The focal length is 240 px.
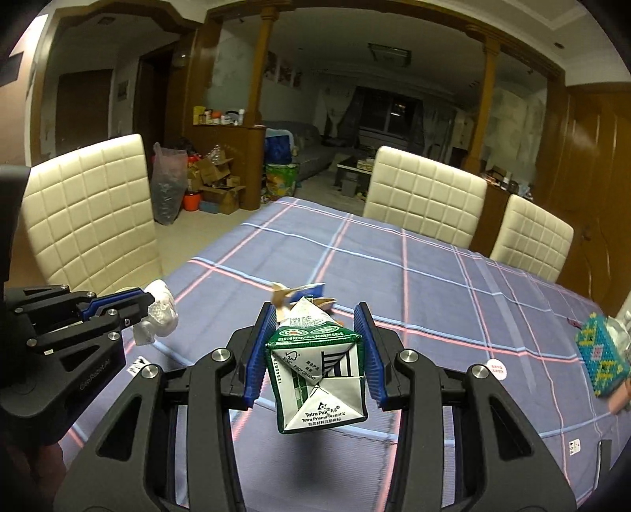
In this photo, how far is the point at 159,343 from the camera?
0.765 feet

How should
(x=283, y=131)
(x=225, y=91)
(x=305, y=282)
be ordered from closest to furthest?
(x=305, y=282)
(x=225, y=91)
(x=283, y=131)

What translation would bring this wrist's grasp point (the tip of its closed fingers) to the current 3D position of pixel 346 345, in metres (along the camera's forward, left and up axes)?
(-0.035, -0.012, -0.002)

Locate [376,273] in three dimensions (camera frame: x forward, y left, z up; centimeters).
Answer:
(43.5, -11.3, -4.0)

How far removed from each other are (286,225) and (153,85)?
12.057 ft

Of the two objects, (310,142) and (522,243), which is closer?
(522,243)

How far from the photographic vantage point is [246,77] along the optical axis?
6.820ft

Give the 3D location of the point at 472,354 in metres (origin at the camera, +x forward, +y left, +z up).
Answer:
(0.286, -0.238, -0.154)

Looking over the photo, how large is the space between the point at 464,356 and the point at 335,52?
16.255 feet

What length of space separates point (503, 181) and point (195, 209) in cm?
304.9

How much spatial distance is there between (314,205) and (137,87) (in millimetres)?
3548

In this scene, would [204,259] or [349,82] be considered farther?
[349,82]

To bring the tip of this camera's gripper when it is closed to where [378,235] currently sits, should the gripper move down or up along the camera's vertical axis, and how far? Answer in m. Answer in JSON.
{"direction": "up", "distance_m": 0.078}

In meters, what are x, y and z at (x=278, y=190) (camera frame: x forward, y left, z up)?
(2.727, 0.419, 0.720)

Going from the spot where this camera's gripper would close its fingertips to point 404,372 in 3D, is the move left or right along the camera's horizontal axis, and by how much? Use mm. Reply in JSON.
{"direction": "right", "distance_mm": 29}

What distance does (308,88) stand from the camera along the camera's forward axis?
4.553 metres

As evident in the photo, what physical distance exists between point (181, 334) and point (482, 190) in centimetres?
87.9

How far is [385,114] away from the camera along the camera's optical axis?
5054 mm

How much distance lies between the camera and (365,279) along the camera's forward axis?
414 millimetres

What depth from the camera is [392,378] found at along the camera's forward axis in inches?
2.71

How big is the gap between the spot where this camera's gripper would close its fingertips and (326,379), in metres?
0.041

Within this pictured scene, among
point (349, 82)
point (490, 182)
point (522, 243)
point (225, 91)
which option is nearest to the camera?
point (522, 243)

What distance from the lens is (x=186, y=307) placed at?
29.3 centimetres

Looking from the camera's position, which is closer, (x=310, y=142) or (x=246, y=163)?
(x=246, y=163)

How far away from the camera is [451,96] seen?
3920 mm

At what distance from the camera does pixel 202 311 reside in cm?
29.4

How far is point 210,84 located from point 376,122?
4304mm
